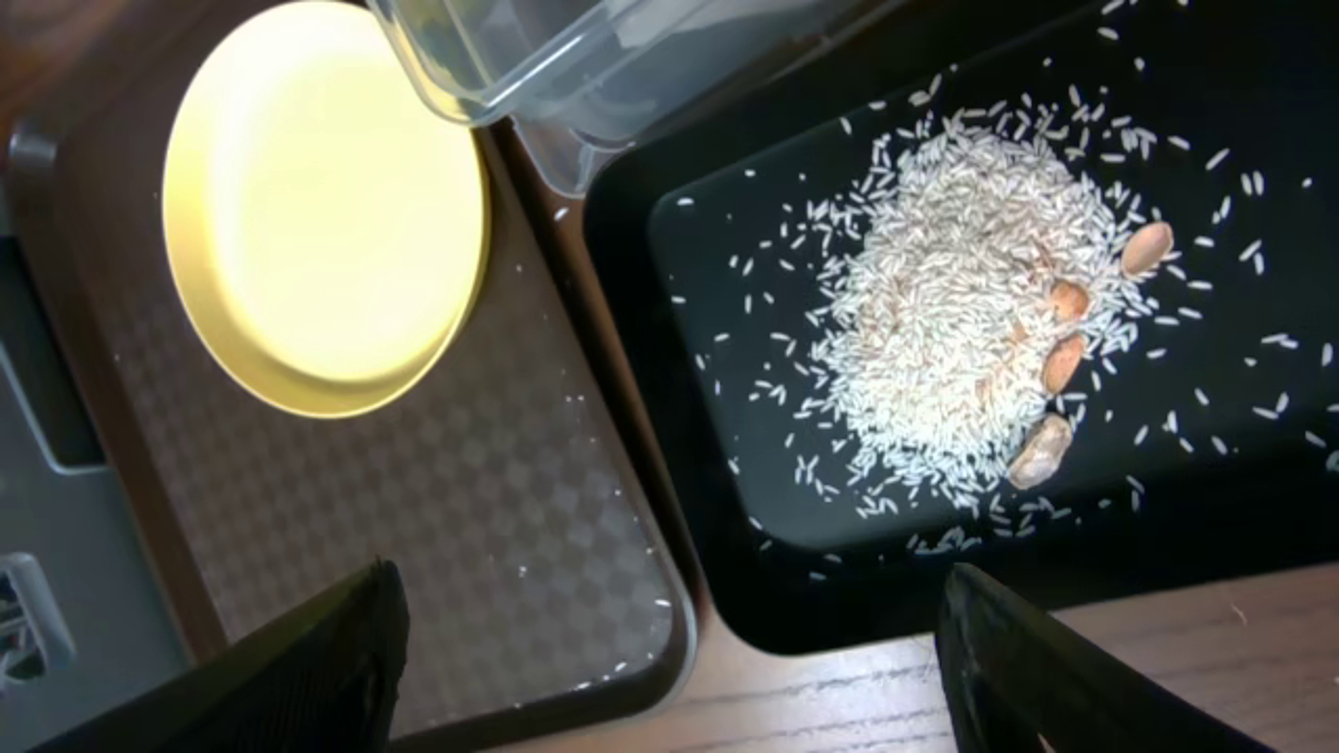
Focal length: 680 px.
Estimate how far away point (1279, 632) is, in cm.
22.1
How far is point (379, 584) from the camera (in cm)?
9.4
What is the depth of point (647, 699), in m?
0.29
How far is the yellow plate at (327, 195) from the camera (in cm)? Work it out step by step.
Physical size ≈ 17.9 cm
Edges: (199, 74), (436, 358)
Apparent size = √((436 − 199)² + (358 − 74)²) = 370 px
Depth = focal length × physical size / apparent size = 680 × 17.9 / 370 = 32.9 cm
